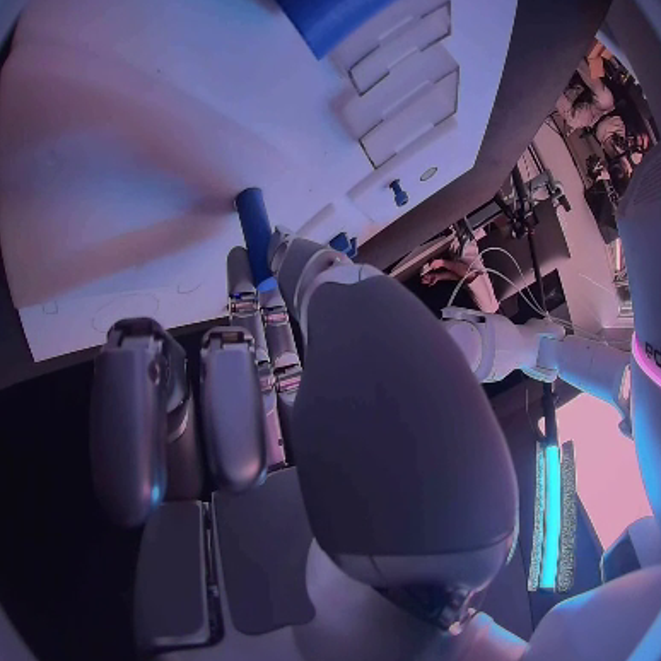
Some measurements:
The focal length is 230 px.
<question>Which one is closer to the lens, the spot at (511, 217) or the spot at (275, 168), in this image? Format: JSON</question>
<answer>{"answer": "spot at (275, 168)"}</answer>
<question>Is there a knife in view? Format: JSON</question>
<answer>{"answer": false}</answer>
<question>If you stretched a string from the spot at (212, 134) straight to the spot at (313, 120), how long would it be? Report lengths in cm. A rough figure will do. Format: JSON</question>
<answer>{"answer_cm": 5}</answer>
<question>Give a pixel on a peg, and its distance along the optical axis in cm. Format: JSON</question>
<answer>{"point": [251, 231], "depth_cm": 12}</answer>
